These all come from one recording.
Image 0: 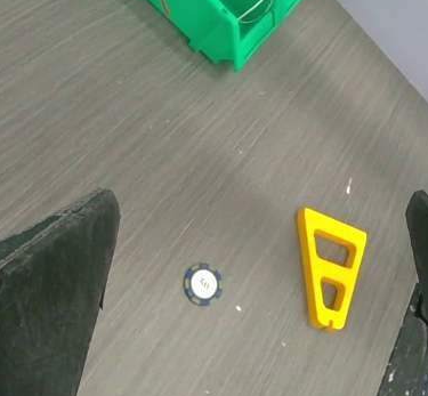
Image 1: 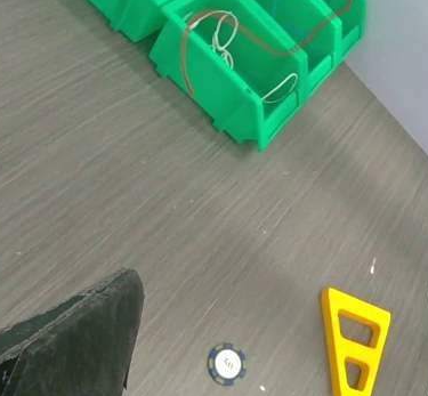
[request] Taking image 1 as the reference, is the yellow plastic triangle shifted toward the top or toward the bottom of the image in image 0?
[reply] Toward the top
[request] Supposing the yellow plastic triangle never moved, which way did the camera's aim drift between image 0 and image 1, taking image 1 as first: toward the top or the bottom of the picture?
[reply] The bottom
